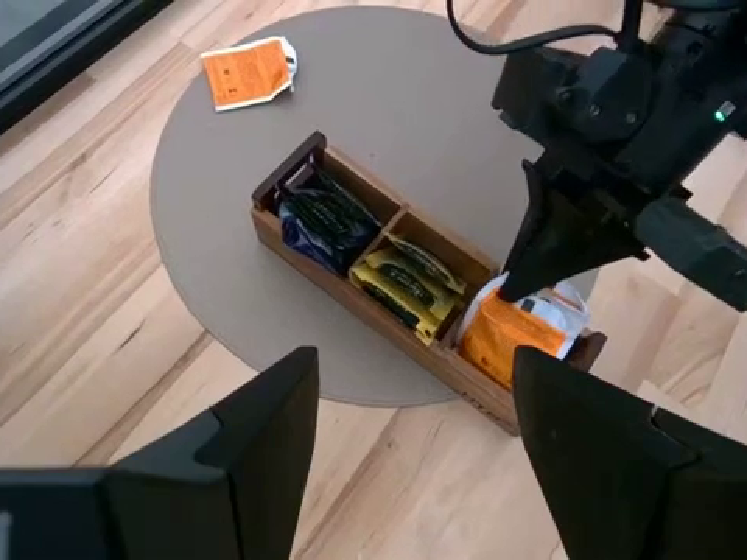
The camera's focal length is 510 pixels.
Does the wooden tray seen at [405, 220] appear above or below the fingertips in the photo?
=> Above.
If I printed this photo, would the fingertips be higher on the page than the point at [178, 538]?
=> Yes.
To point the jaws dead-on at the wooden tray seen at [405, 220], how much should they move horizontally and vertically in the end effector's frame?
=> 0.012 m right, 0.024 m down.
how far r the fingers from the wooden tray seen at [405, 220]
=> 0.260 m.
